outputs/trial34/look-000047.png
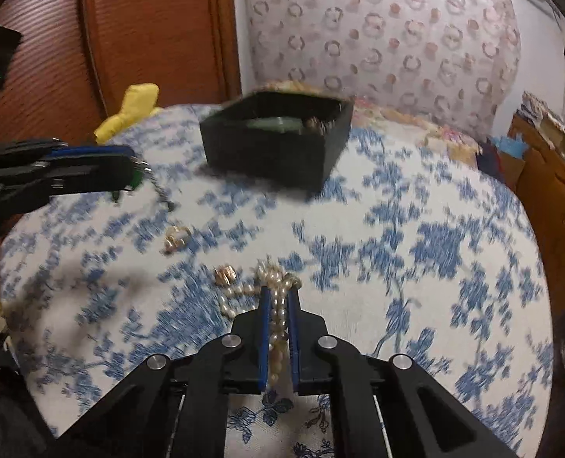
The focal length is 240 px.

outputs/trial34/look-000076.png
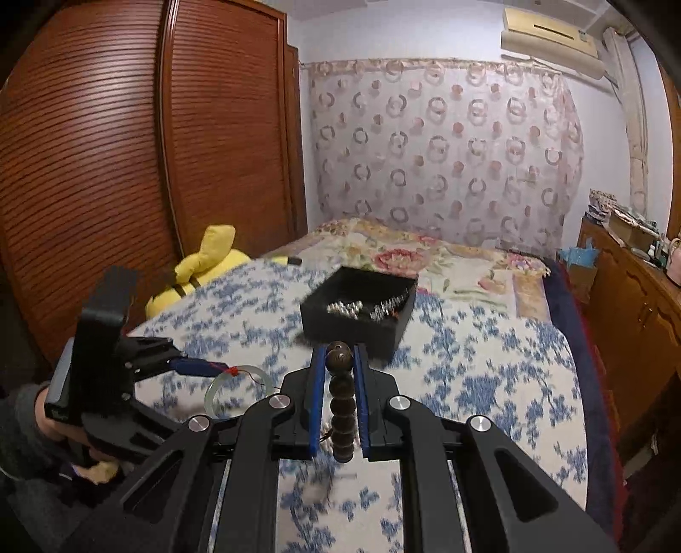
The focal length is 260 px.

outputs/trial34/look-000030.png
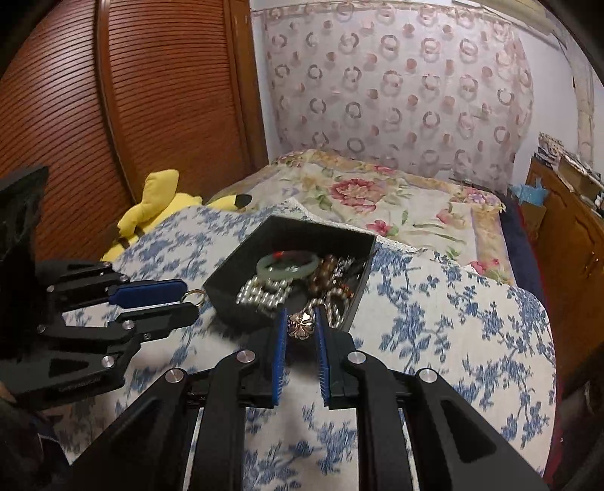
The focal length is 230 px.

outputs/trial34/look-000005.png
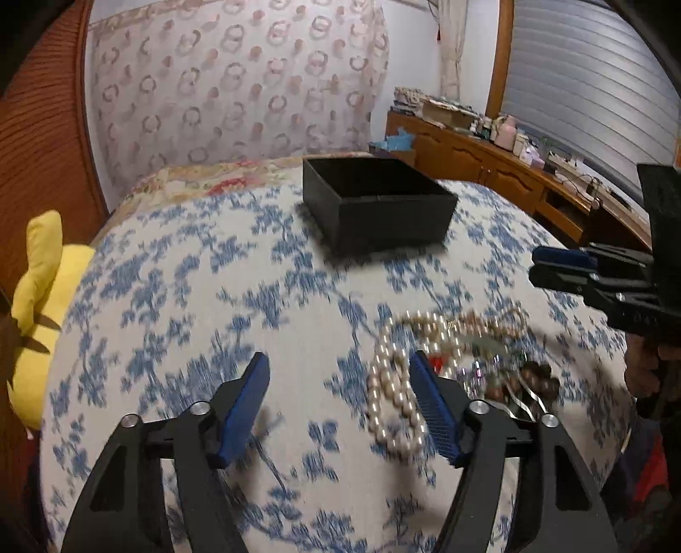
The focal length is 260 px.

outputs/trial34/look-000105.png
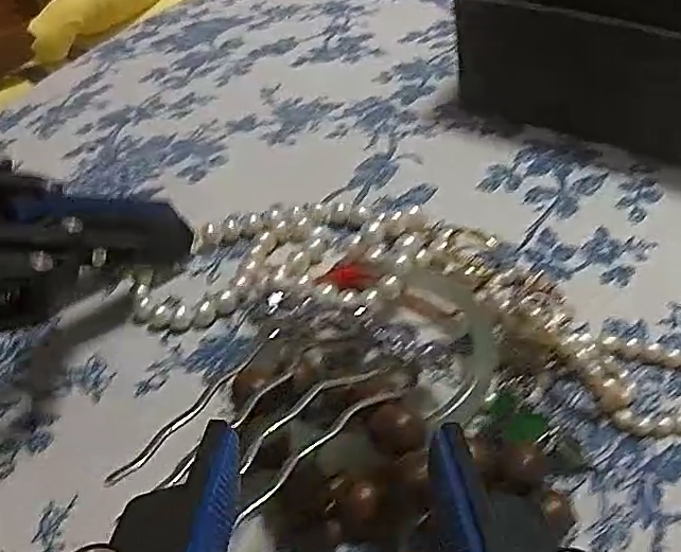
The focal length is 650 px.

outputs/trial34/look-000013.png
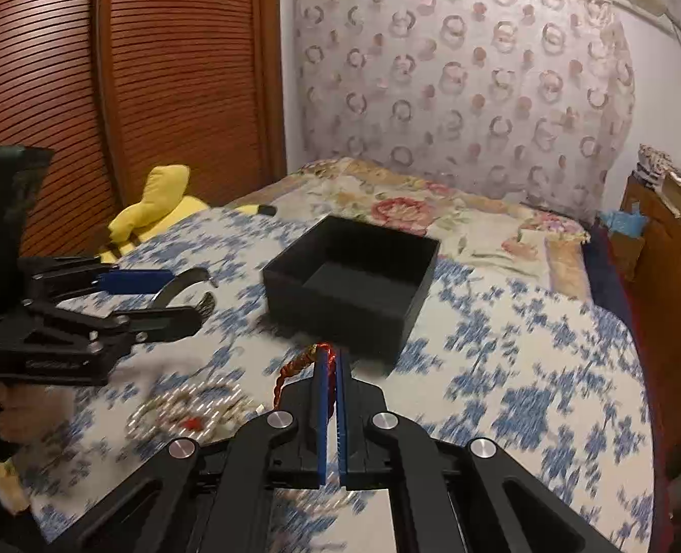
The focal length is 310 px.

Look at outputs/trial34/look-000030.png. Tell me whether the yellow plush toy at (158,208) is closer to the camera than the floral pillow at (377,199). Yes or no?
Yes
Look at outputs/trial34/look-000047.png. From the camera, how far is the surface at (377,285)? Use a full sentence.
The distance between the lens and the surface at (377,285) is 151 mm.
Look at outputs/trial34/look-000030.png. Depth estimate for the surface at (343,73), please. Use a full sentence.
In camera coordinates, the surface at (343,73) has a depth of 1455 mm.
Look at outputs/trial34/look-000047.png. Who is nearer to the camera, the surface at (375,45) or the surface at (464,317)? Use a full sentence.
Looking at the surface at (375,45) and the surface at (464,317), what sits nearer the lens is the surface at (464,317).
